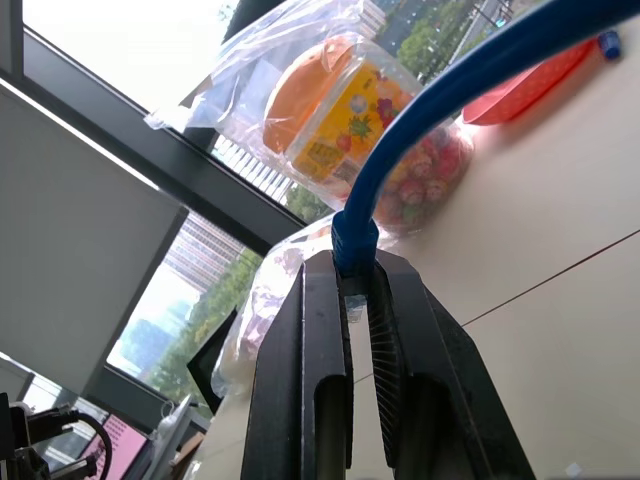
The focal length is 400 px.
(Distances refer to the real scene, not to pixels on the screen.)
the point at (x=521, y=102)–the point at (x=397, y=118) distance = 33.6 cm
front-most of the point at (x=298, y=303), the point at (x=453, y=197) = the point at (x=298, y=303)
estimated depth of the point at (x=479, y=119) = 35.3 cm
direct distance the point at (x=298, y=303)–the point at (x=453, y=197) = 31.6 cm
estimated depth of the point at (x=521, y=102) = 33.9 cm
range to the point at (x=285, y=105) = 37.6 cm
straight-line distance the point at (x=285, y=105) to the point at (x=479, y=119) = 17.9 cm
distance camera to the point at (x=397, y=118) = 6.5 cm
